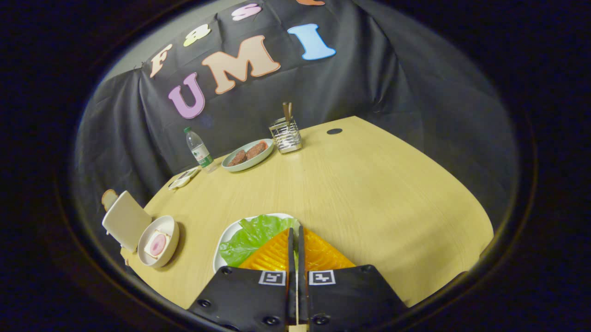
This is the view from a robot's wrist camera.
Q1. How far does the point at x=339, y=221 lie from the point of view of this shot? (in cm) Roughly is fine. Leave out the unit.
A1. 21

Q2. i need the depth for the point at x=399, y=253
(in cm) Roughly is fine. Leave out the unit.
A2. 13

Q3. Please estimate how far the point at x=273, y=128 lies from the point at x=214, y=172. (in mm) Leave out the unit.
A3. 354

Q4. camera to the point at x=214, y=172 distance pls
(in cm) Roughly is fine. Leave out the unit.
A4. 59

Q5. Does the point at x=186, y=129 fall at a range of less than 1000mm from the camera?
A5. yes

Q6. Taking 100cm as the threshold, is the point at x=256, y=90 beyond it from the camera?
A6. no

